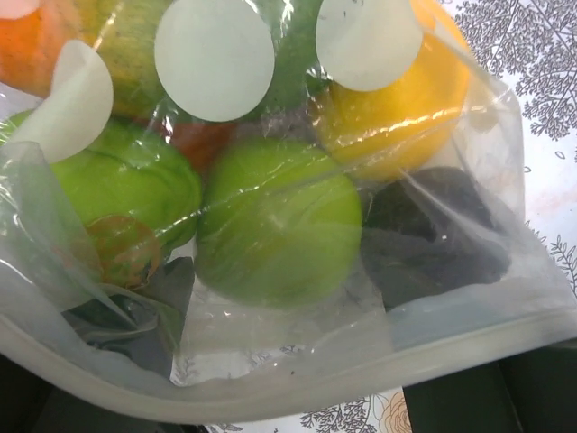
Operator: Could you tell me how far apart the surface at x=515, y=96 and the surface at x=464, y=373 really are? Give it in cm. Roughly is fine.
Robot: 17
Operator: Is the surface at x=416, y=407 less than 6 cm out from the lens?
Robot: no
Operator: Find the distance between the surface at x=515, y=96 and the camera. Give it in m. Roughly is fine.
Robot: 0.19
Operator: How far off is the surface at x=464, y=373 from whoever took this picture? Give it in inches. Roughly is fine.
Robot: 3
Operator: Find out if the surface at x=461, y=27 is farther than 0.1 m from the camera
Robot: yes
